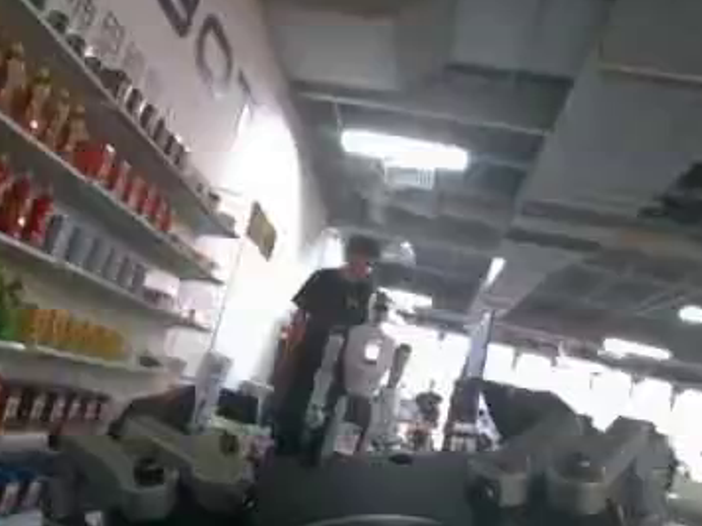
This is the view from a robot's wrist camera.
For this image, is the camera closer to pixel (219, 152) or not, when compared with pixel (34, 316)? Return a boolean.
false
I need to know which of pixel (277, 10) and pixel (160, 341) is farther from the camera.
pixel (277, 10)
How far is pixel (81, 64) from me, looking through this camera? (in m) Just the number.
2.08
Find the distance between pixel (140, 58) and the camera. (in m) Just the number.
3.17
